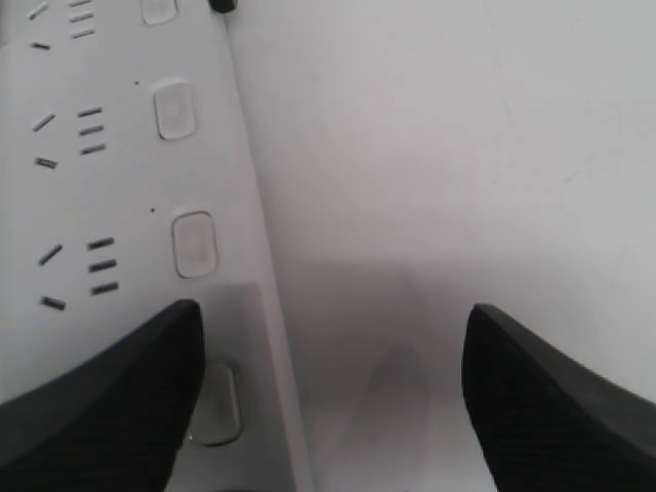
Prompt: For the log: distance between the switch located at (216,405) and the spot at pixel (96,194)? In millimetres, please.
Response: roughly 65 millimetres

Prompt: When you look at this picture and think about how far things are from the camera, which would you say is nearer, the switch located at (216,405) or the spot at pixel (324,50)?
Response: the switch located at (216,405)

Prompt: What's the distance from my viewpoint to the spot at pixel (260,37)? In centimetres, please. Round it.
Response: roughly 17 centimetres

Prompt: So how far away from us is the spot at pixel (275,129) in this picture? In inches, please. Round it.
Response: roughly 6 inches

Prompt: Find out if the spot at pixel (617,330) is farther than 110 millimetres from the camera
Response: yep

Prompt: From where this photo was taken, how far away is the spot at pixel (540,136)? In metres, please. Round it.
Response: roughly 0.15 metres

